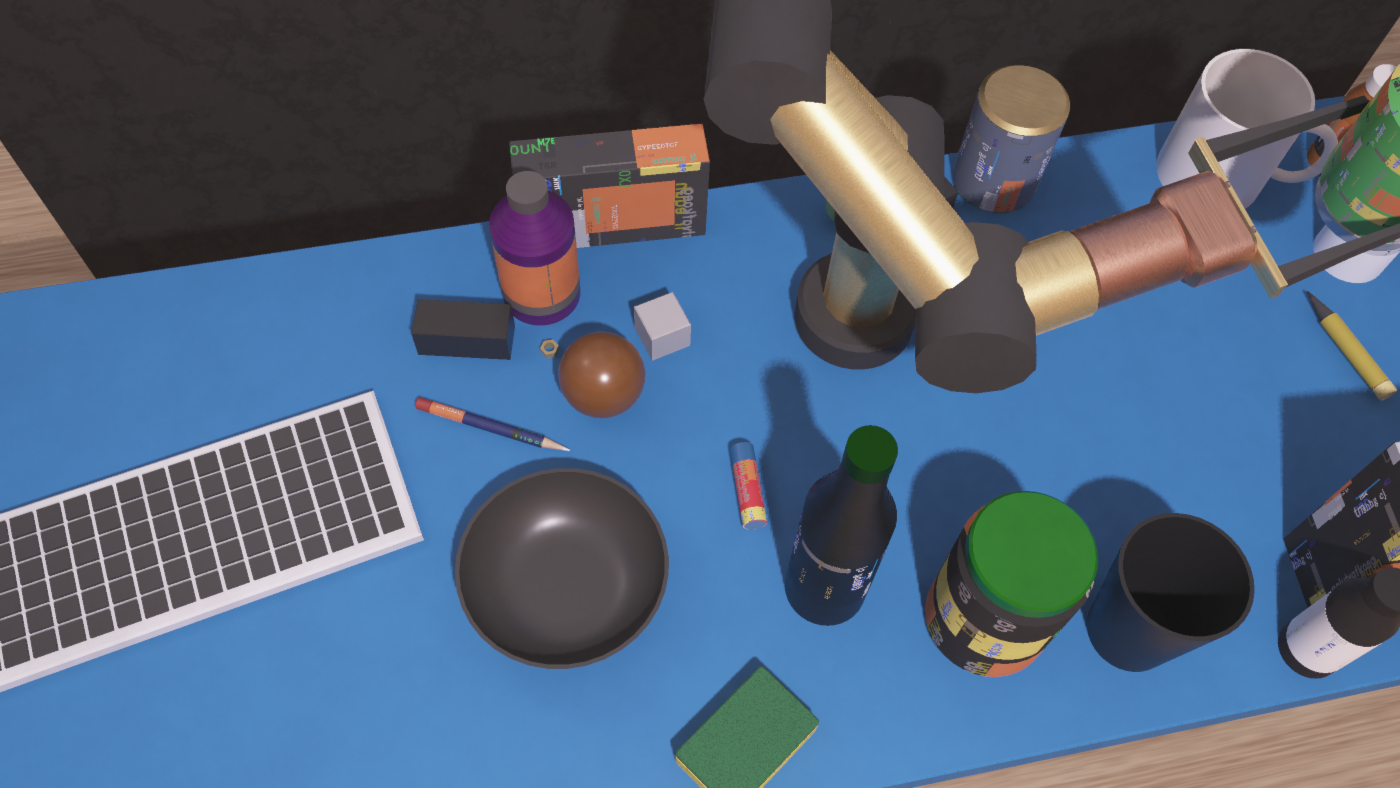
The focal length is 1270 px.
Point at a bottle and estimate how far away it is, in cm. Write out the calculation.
Position in the image: (1343, 625)
Edge pixels: (1328, 594), (1365, 652)
Span in pixels = √((1365 − 1328)² + (652 − 594)²) = 69 px
Real span ≈ 4.5 cm
Depth = focal length × real span / span in pixels = 1270 × 4.5 / 69 = 82.8 cm
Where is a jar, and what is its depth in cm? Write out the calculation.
Position in the image: (1011, 583)
Edge pixels: (958, 537), (1061, 629)
Span in pixels = √((1061 − 958)² + (629 − 537)²) = 138 px
Real span ≈ 8.6 cm
Depth = focal length × real span / span in pixels = 1270 × 8.6 / 138 = 79.1 cm
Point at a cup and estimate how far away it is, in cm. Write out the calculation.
Position in the image: (1171, 590)
Edge pixels: (1087, 621), (1241, 552)
Span in pixels = √((1241 − 1087)² + (621 − 552)²) = 169 px
Real span ≈ 11.7 cm
Depth = focal length × real span / span in pixels = 1270 × 11.7 / 169 = 87.9 cm
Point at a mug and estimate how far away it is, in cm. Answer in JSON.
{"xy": [1249, 104], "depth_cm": 110.7}
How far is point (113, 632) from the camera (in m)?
0.890
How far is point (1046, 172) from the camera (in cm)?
112.9
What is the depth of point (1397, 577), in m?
0.819
